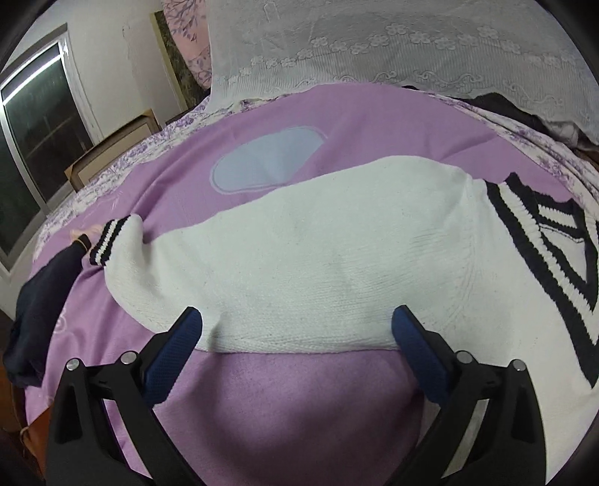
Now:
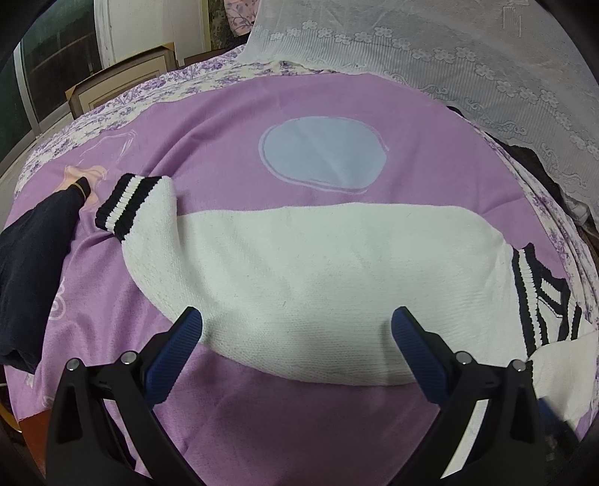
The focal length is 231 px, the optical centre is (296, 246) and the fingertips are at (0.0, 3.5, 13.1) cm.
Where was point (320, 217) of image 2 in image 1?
[244, 210]
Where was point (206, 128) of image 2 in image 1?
[170, 173]
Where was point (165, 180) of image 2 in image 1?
[133, 216]
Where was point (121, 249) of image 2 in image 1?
[104, 274]
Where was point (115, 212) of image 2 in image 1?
[101, 249]
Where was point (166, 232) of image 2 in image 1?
[131, 252]
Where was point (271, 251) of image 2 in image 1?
[204, 248]
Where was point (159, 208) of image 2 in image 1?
[126, 236]
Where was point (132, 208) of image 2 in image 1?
[111, 242]
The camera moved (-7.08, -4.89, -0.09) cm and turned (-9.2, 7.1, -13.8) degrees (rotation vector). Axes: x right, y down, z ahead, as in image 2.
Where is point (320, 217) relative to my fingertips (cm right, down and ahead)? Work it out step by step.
In image 1: (244, 210)
Lens distortion: small
With the camera's turn undone = (244, 210) rotated by (9.2, -7.1, 13.8) degrees = (226, 153)
Parallax in x = 226 - 320 = -94 px
Pixels from centre = 226 - 296 = -70 px
Depth = (focal length * move right - pixels from centre * move ahead) / parallax = (231 * (-7.08) - (-70) * (-0.09)) / (-94) = (-1635.48 - 6.3) / (-94) = -1641.78 / (-94) = 17.5 cm
Right of the camera = (x - centre x) * depth / focal length = (320 - 296) * 17.5 / 231 = 1.8 cm
Down from the camera = (y - centre y) * depth / focal length = (217 - 246) * 17.5 / 231 = -2.2 cm
Offset = (right, down, depth) - fingertips = (1.8, -2.2, 17.5) - (0.0, 3.5, 13.1) = (1.8, -5.7, 4.4) cm
Would the fingertips close on that exact spot? no
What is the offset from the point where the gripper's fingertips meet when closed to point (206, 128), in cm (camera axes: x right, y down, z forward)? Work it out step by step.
In image 1: (170, 173)
Lens distortion: too large to triangulate
Depth by eye ≈ 24.7 cm
Right of the camera ≈ -11.3 cm
Down from the camera ≈ -14.8 cm
Offset = (right, down, depth) - fingertips = (-11.3, -14.8, 24.7) - (0.0, 3.5, 13.1) = (-11.3, -18.3, 11.6) cm
Would the fingertips close on that exact spot? no
